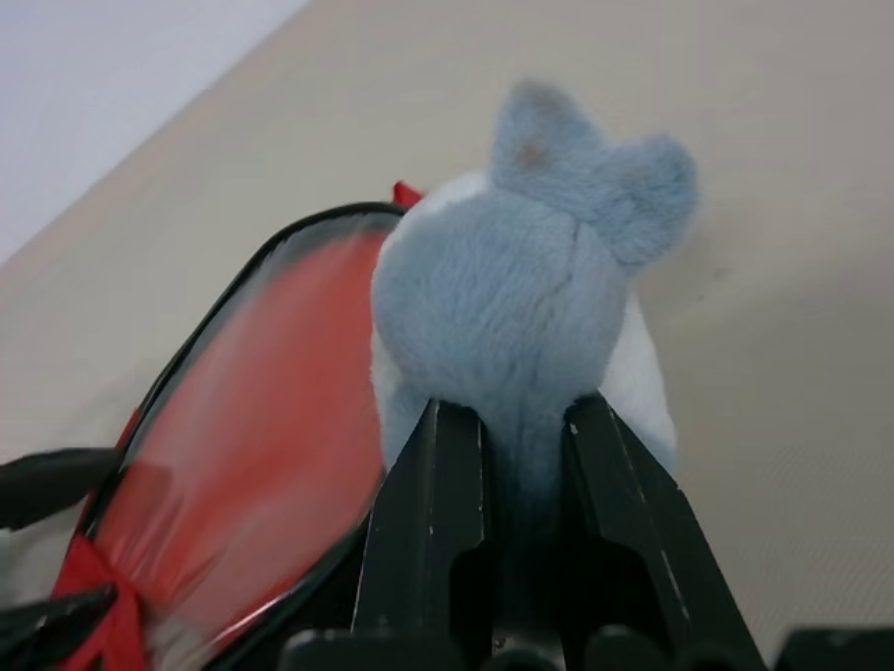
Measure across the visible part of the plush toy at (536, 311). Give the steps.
Real span ≈ 4.6 cm
Opposite edges: (372, 298), (644, 320)
Span in the image = √((644 - 372)² + (320 - 298)²) = 273 px
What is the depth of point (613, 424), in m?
0.07
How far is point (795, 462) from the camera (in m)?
0.13
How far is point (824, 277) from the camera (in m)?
0.15
